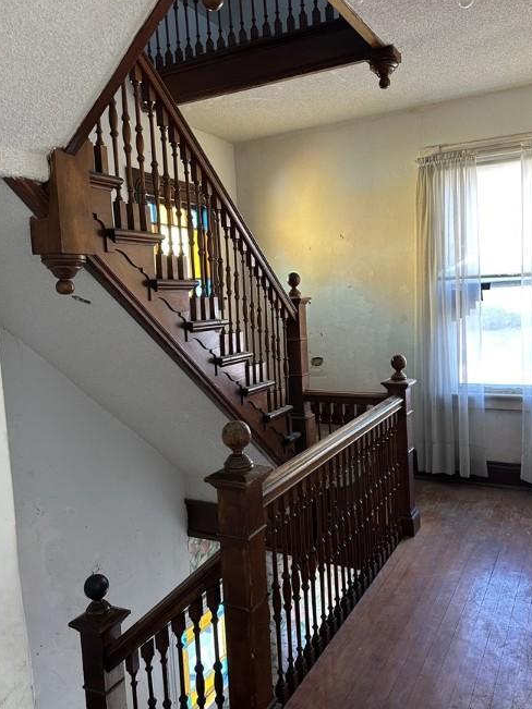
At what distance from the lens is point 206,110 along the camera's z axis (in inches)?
176

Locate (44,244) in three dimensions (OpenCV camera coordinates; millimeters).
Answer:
(-850, -421, 2272)

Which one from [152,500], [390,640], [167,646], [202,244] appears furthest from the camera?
[152,500]

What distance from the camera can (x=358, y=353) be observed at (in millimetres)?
5019

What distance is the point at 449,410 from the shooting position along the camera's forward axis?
15.1 feet

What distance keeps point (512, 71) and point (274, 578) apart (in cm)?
355

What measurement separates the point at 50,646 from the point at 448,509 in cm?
273

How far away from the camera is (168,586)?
4530 millimetres

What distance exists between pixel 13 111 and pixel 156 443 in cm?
275

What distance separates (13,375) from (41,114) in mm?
1807

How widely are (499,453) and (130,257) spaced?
332cm

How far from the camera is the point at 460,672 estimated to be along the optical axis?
2.35 meters

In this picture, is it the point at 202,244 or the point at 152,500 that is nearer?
the point at 202,244

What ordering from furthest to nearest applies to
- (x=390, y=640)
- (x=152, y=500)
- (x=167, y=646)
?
(x=152, y=500), (x=390, y=640), (x=167, y=646)

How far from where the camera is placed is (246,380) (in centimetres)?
354

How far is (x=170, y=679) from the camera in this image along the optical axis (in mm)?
4849

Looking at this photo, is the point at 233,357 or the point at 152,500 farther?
the point at 152,500

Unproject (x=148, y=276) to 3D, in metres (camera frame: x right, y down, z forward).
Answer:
(-0.54, -0.36, 2.74)

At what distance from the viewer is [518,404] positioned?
446 cm

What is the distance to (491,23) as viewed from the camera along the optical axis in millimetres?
3166

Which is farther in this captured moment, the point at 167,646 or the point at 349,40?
the point at 349,40

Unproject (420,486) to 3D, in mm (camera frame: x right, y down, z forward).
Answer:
(1216, 1040, 4652)

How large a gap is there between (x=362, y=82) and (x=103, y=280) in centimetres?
248
